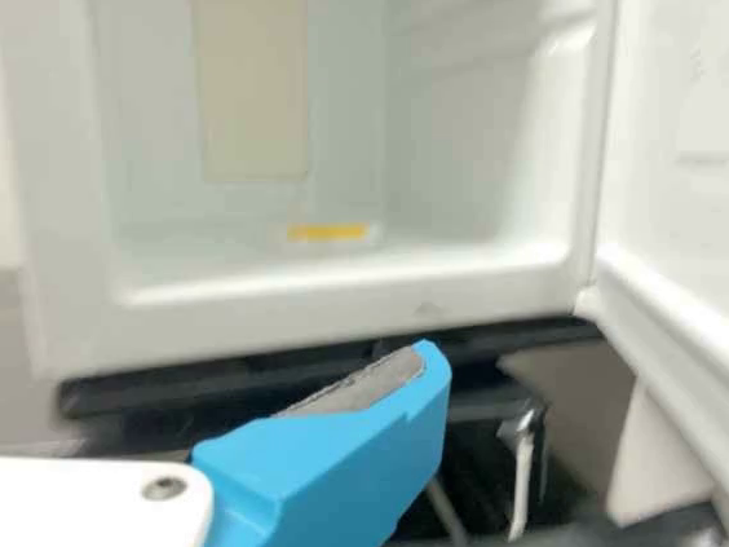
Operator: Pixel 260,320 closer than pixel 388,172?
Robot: yes
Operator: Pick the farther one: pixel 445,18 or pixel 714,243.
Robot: pixel 445,18
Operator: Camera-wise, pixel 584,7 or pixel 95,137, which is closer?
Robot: pixel 95,137
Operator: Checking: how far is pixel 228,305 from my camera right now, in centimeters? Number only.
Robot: 28.2
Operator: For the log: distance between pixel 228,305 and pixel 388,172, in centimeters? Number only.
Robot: 33.2
